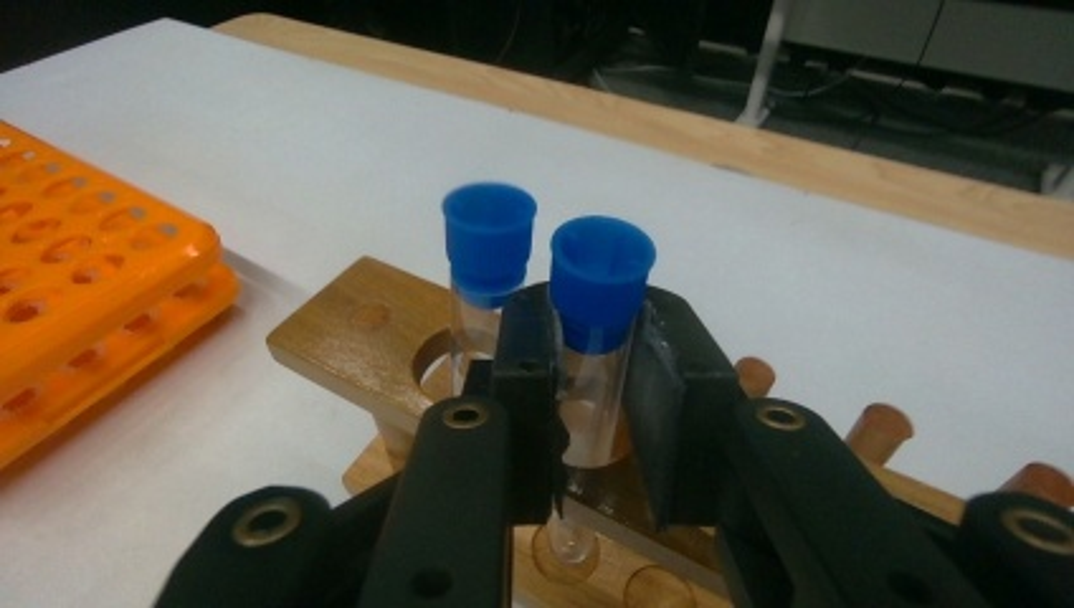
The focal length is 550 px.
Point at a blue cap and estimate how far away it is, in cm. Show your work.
Location: (601, 249)
Edges: (597, 354), (605, 220)
Span in the image = √((605 - 597)² + (354 - 220)²) = 134 px
Real span ≈ 1.9 cm
Distance from the camera = focal length × real span / span in the image = 550 × 1.9 / 134 = 7.8 cm
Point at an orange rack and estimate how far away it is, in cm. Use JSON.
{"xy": [117, 279], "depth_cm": 19.8}
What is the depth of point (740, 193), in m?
0.31
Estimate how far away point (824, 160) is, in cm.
37.3
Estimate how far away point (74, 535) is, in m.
0.18
